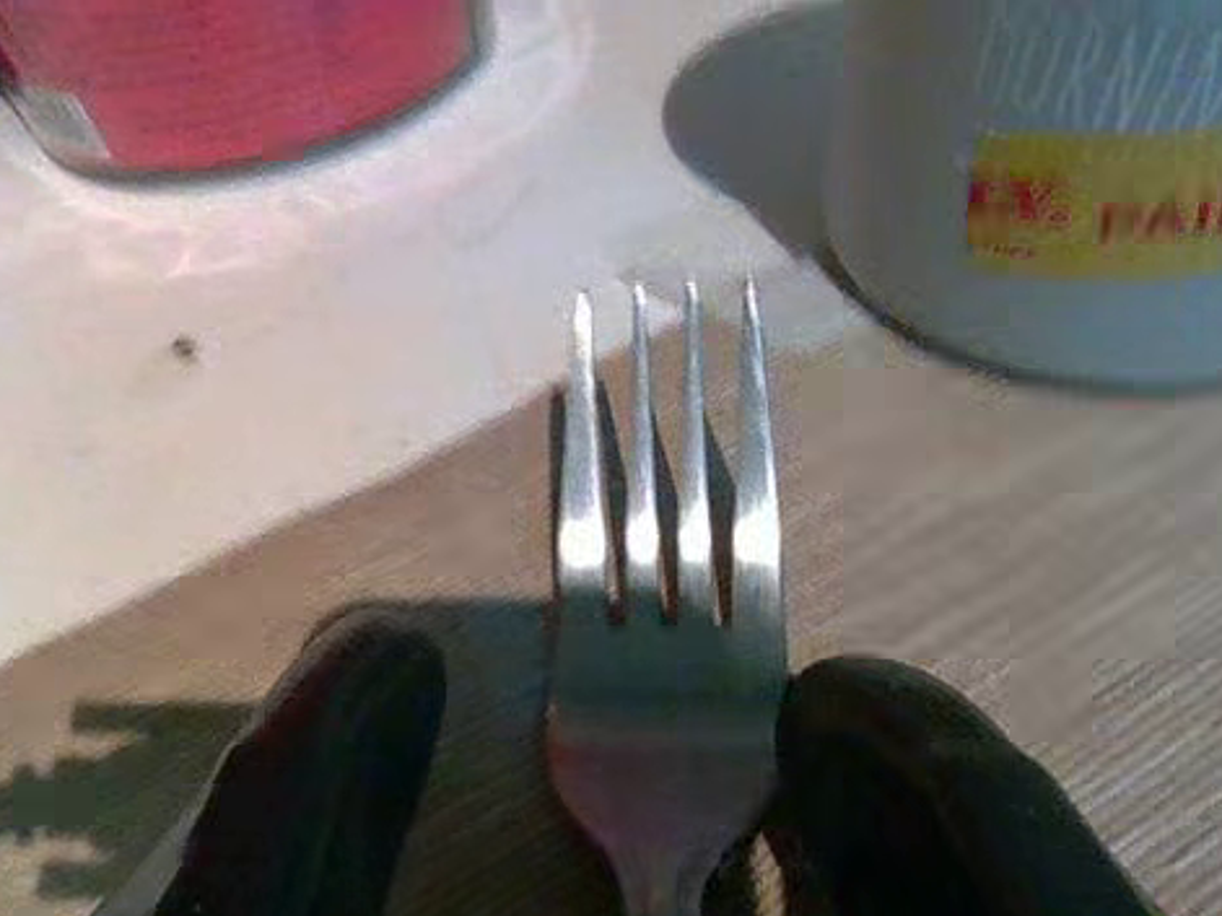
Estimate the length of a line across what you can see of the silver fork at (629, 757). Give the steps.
True size ≈ 2.3 cm
Edge pixels: (548, 754), (774, 765)
Apparent size = √((774 - 548)² + (765 - 754)²) = 226 px
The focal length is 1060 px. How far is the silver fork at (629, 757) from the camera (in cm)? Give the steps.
Distance = focal length · true size / apparent size = 1060 · 2.3 / 226 = 10.8 cm
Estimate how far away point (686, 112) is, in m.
0.191
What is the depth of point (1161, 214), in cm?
11.1
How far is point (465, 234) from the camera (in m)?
0.176
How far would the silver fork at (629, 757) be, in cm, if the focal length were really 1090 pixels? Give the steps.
Distance = focal length · true size / apparent size = 1090 · 2.3 / 226 = 11.1 cm
